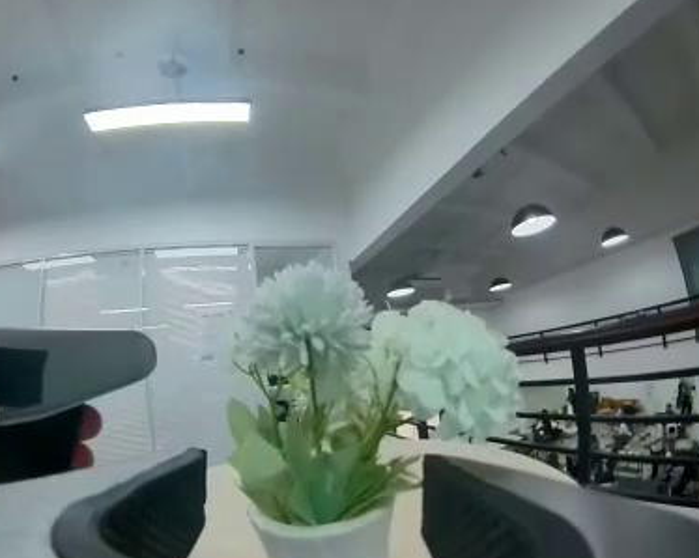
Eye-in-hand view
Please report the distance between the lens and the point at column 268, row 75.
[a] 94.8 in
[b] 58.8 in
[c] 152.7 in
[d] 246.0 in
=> a
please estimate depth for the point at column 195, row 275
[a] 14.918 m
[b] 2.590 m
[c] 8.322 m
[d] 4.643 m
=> b
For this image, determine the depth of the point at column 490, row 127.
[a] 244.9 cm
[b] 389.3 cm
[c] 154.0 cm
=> c
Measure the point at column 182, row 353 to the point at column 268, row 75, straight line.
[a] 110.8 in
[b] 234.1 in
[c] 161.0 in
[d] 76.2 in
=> a
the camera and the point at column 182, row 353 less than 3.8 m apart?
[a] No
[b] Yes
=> b
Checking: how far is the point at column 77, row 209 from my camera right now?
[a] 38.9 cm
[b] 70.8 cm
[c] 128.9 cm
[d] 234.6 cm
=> d
